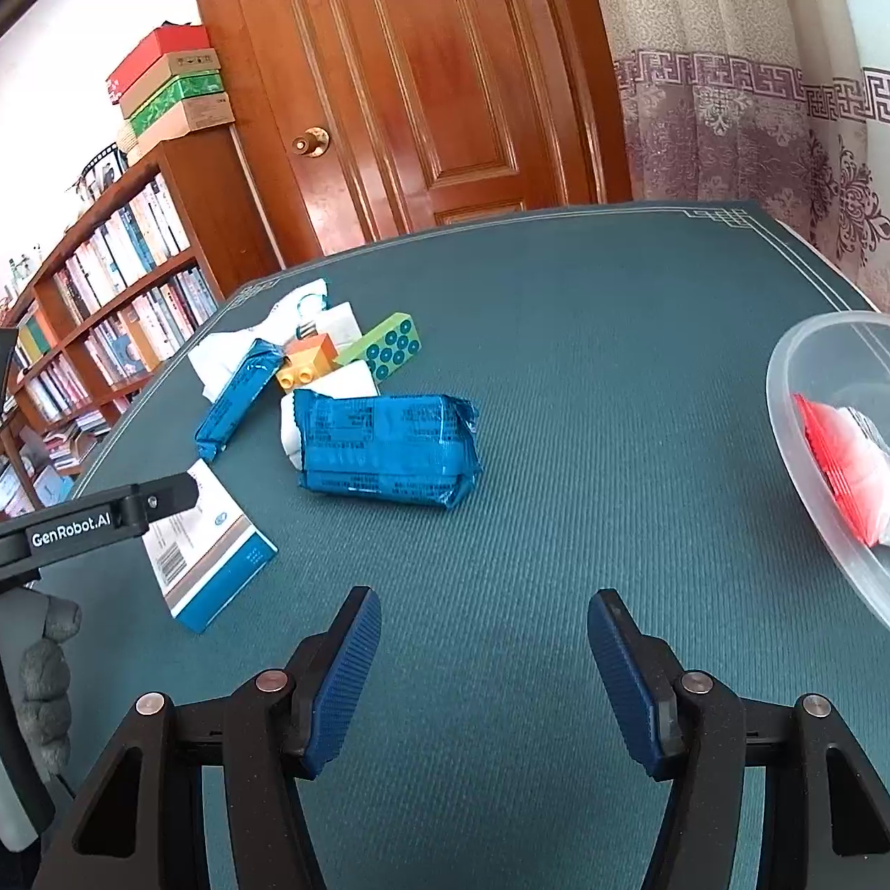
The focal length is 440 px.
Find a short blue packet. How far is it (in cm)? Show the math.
Pixel: (384, 451)
Edges: (384, 500), (389, 396)
Apparent span = √((389 − 384)² + (500 − 396)²) = 104 px
Real span ≈ 4.7 cm
Depth = focal length × real span / apparent span = 440 × 4.7 / 104 = 19.9 cm
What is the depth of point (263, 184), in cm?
75.4
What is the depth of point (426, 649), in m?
0.153
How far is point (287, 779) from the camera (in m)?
0.053
